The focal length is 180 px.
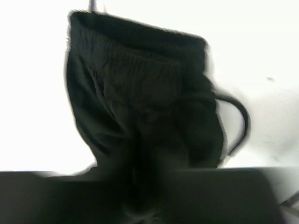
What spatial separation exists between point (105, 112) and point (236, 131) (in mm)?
126

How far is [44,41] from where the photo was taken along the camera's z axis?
22.9cm

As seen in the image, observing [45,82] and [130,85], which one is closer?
[130,85]

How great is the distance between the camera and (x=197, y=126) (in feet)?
0.525

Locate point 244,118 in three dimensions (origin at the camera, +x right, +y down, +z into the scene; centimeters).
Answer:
(8.4, 0.4, 16.4)

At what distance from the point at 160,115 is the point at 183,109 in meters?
0.021

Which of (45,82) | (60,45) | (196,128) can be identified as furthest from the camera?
(45,82)

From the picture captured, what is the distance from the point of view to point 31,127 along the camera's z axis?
400 millimetres

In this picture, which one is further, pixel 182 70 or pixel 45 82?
pixel 45 82

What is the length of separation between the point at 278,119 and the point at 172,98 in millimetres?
90

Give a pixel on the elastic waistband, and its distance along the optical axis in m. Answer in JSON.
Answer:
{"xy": [140, 37], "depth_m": 0.151}

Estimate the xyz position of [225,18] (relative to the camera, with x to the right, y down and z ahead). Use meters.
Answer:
(0.053, -0.068, 0.130)

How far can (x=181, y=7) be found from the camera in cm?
13.8

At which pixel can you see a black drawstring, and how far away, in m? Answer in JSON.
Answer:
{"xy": [247, 121], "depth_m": 0.164}

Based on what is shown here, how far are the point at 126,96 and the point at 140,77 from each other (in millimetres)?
20

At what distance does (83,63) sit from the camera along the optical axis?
169mm

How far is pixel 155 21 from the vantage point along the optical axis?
0.501 feet

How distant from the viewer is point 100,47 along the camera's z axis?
152 mm

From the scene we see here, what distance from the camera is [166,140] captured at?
148mm
